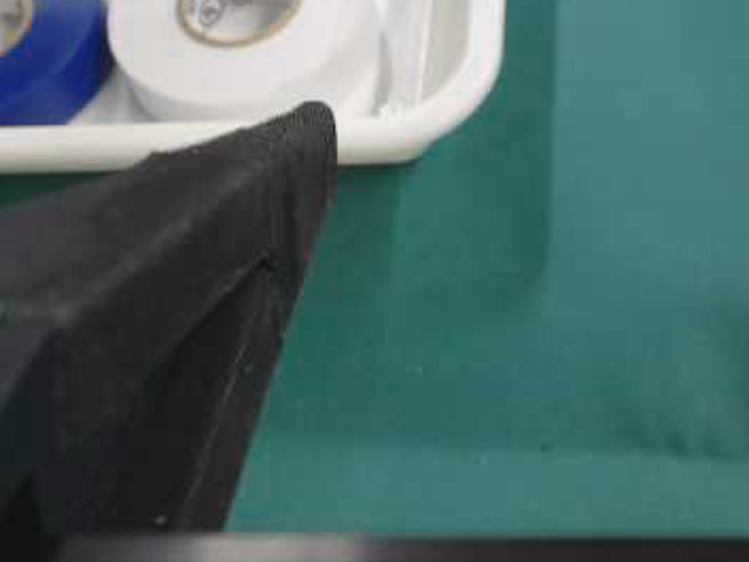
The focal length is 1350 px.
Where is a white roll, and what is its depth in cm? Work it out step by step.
Pixel: (240, 18)
Endpoints: (108, 17), (373, 8)
Size in the image = sqrt((373 - 108)^2 + (17 - 8)^2) = 265 px
Physical size ≈ 7.5 cm
Distance from the camera = focal length * physical size / size in the image = 1350 * 7.5 / 265 = 38.2 cm
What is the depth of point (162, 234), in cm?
11.7
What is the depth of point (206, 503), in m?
0.13
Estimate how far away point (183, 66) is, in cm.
37.0
